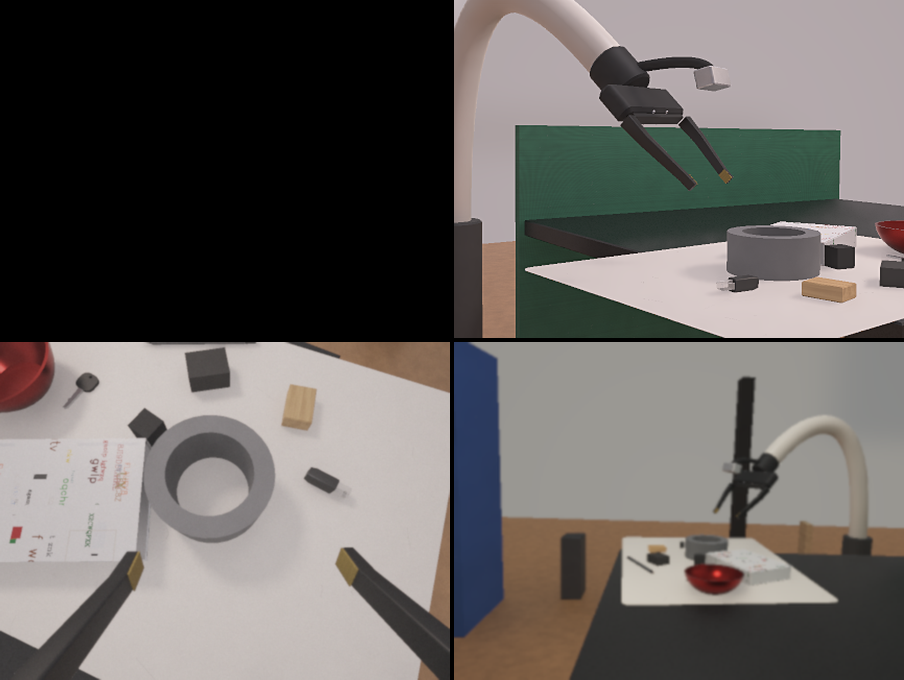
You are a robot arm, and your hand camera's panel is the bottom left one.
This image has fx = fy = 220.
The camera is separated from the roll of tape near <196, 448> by 8.3 in.
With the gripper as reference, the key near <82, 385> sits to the left.
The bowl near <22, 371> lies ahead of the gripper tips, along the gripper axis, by 9.2 in.
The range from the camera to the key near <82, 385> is 10.1 in.
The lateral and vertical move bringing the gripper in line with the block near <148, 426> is 3.2 in left and 1.5 in up.
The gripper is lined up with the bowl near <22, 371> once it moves 9.7 in left and 3.4 in up.
